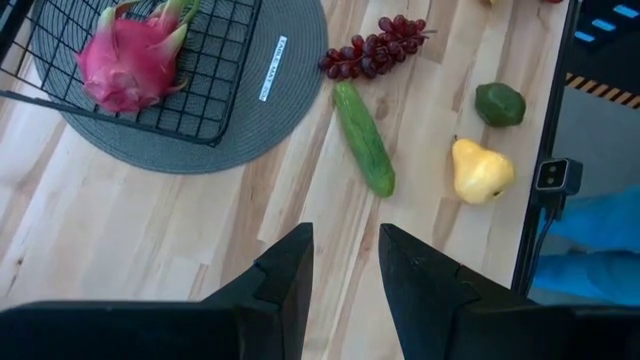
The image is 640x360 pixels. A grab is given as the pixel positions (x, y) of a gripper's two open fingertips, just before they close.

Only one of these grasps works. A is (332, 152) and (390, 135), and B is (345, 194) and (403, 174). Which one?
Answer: A

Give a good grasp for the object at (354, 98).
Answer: [[339, 152], [383, 133]]

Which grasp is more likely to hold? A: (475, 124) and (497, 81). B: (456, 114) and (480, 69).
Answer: A

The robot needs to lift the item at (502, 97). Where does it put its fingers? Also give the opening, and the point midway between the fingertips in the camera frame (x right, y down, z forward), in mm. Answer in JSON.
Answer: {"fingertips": [[474, 82], [513, 131]], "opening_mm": 90, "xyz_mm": [247, -109, 462]}

